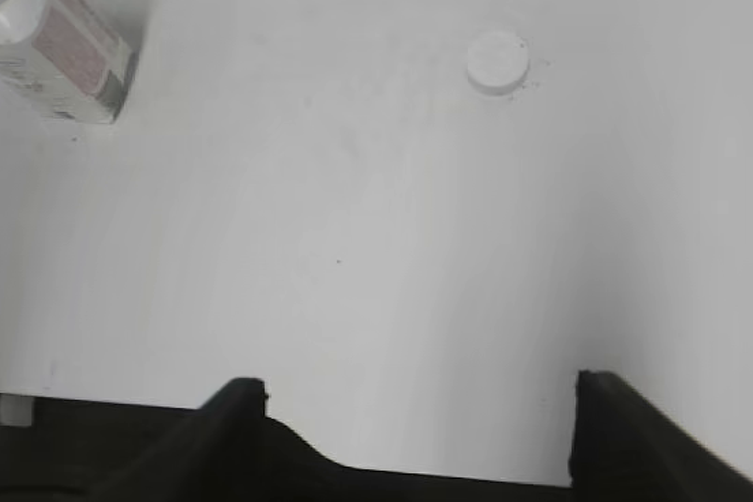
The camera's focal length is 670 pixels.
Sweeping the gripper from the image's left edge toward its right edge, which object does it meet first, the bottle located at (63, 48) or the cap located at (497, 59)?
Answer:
the bottle
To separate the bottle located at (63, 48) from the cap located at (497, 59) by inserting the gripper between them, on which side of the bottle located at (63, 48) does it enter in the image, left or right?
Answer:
right
